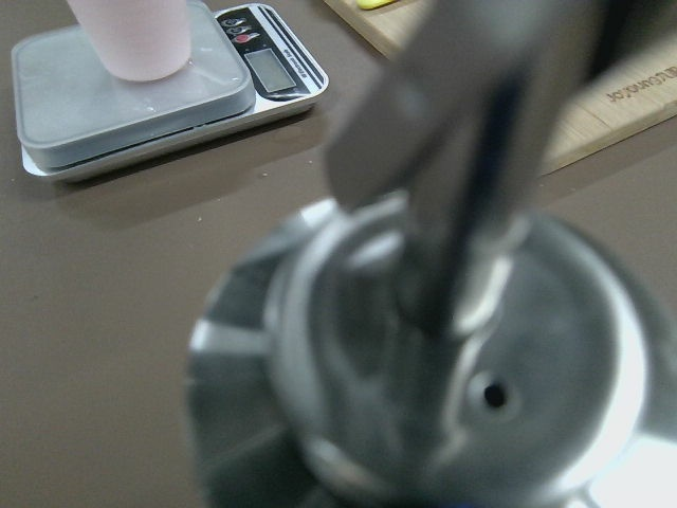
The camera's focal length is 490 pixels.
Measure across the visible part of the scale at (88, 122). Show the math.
Real size ≈ 19.9 cm
Opposite edges: (17, 116), (307, 49)
Apparent size = √((307 - 17)² + (116 - 49)²) = 298 px
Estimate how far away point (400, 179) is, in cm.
10.5
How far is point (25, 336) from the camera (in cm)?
25.0
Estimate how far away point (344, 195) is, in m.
0.120
